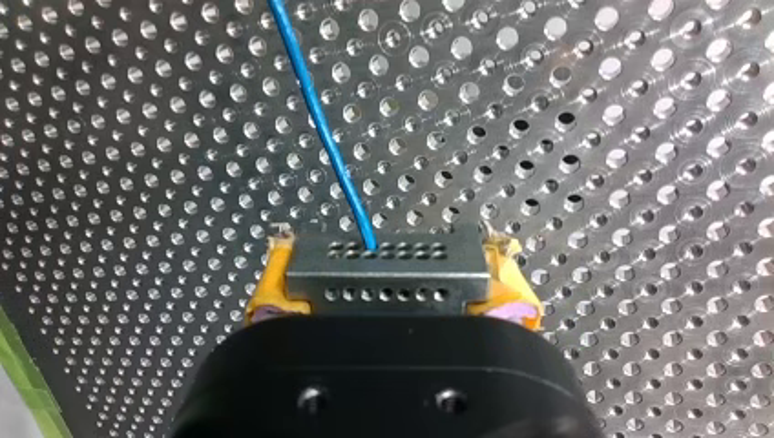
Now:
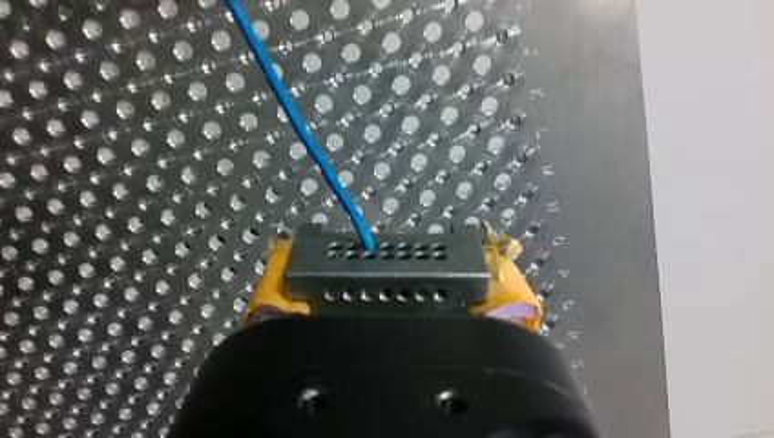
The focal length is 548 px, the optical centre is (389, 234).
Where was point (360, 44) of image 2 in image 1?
out of view
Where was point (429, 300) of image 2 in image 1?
moved
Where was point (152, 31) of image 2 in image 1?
out of view
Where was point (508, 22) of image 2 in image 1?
out of view
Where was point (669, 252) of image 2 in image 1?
out of view
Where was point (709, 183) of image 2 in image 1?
out of view
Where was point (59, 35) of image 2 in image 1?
out of view
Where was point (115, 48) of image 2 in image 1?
out of view
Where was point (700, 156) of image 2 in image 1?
out of view
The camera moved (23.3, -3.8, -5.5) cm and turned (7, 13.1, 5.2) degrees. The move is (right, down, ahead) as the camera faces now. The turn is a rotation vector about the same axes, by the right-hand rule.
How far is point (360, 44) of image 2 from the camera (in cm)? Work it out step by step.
Same point in image 1: out of view, so can't triangulate
Estimated depth ≈ 29.1 cm
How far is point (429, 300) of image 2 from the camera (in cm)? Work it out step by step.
Same point in image 1: it moved, so can't triangulate
Estimated depth ≈ 11.4 cm
